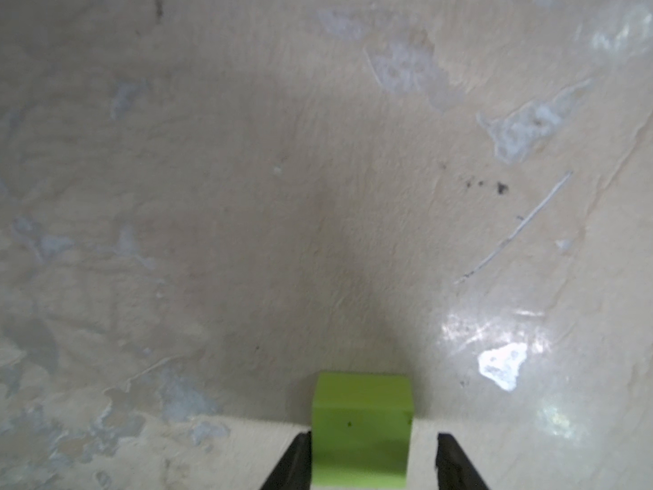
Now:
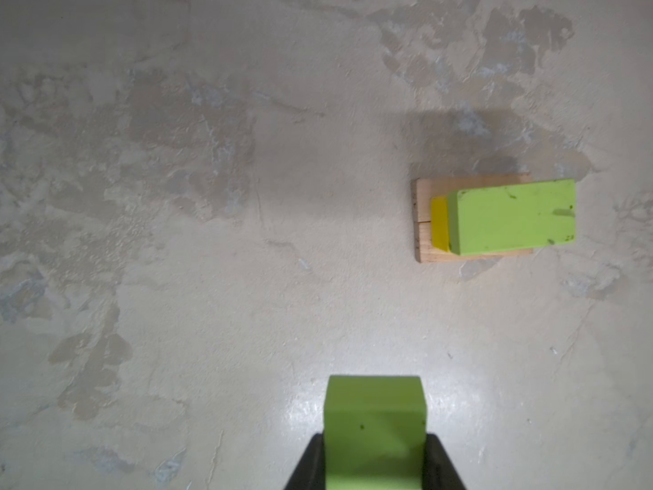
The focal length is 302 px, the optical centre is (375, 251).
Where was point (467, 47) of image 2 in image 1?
out of view
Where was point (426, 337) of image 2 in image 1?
out of view
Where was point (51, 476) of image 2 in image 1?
[269, 70]
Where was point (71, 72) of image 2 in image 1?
out of view
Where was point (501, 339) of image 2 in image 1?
out of view
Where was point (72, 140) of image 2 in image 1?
out of view
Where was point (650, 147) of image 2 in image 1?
out of view
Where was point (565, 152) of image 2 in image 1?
out of view
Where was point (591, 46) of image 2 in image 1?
out of view
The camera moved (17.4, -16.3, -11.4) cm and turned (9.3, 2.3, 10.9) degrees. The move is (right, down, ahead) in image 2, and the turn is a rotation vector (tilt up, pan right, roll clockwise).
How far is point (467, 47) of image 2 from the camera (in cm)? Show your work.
Match in image 1: out of view, so can't triangulate
Depth ≈ 19.4 cm
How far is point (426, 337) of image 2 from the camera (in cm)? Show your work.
Match in image 1: out of view, so can't triangulate
Depth ≈ 21.1 cm
